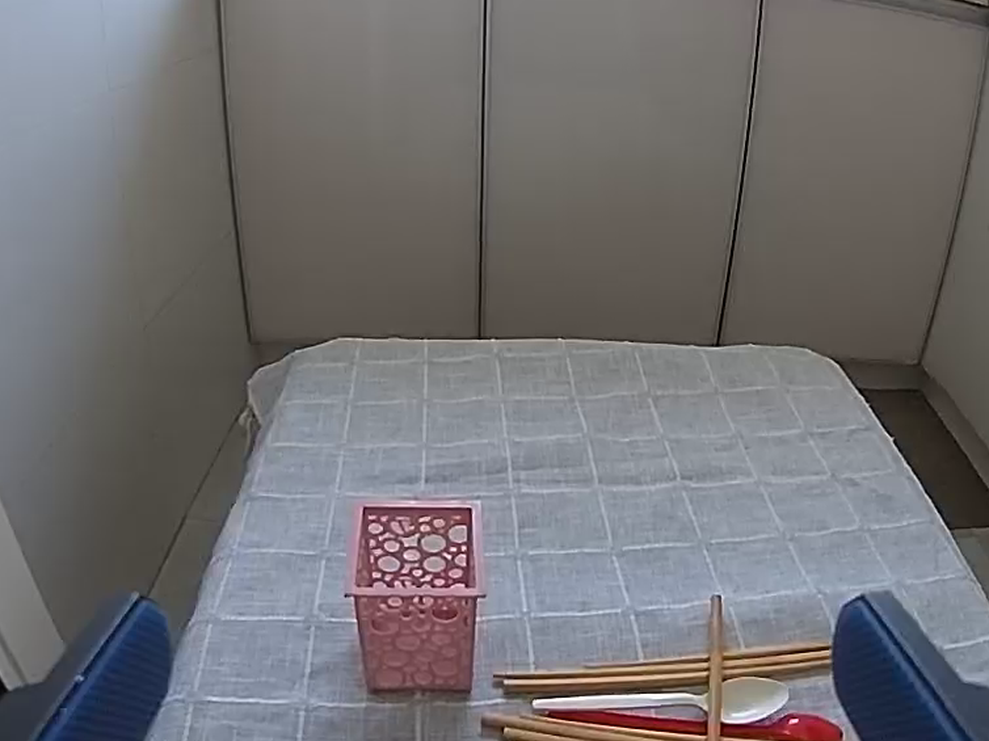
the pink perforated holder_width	3 in.
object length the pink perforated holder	4 in.
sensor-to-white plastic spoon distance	18 in.
